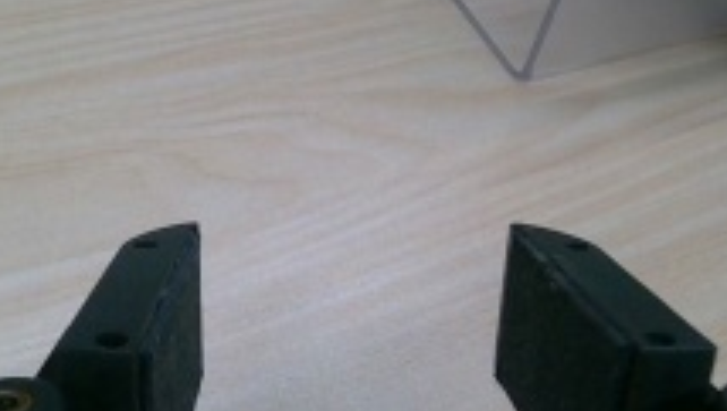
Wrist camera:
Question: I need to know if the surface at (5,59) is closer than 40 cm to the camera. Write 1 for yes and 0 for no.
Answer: 1

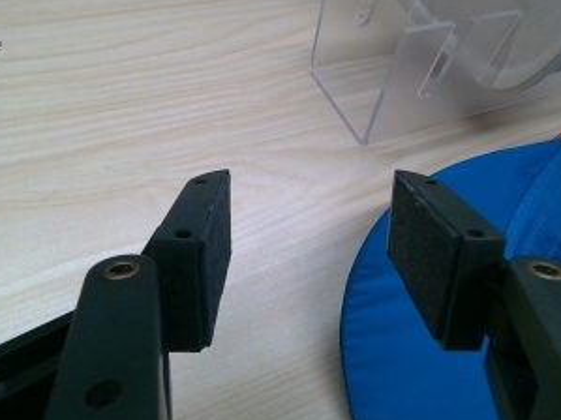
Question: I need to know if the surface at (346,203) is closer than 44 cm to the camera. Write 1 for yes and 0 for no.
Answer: 1

